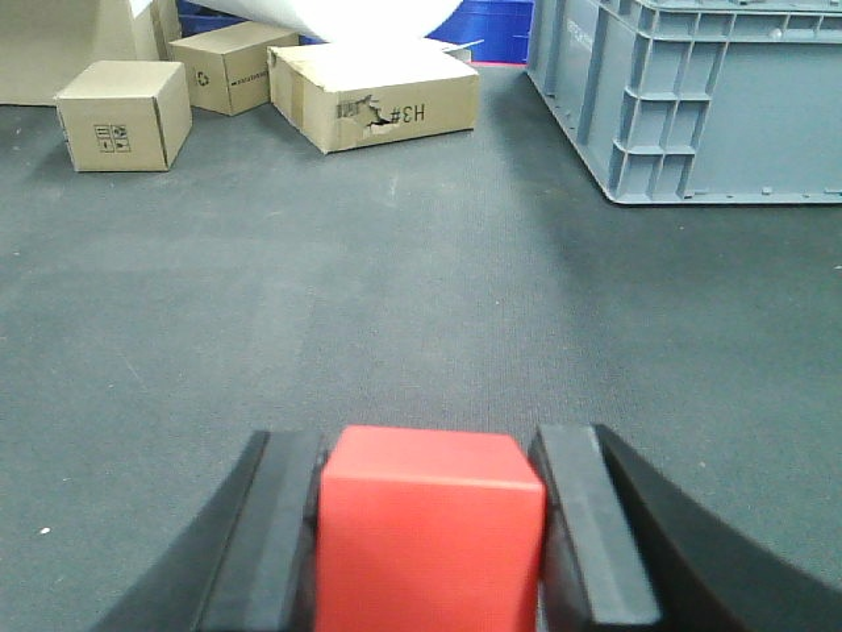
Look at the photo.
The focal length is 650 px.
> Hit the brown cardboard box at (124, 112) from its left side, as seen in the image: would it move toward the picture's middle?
Yes
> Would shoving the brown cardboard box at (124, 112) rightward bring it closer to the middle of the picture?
Yes
